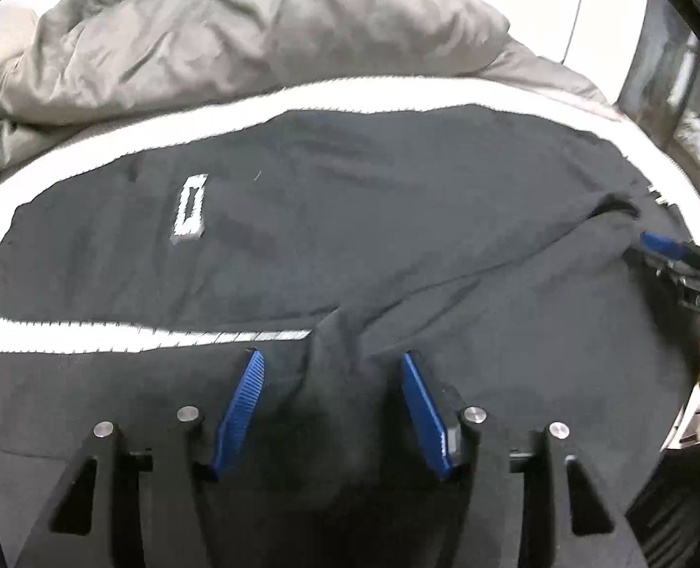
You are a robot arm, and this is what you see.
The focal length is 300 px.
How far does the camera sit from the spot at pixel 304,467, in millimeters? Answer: Maybe 117 millimeters.
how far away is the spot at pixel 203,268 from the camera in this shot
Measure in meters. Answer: It's about 0.189 meters away.
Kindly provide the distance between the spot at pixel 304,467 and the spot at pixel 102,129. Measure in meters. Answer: About 0.538 meters apart.
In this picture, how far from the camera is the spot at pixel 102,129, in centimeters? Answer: The spot at pixel 102,129 sits about 31.5 centimeters away.
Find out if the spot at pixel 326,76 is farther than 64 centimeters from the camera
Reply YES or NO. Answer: NO
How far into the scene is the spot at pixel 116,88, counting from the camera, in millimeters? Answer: The camera is 283 millimeters from the spot at pixel 116,88.
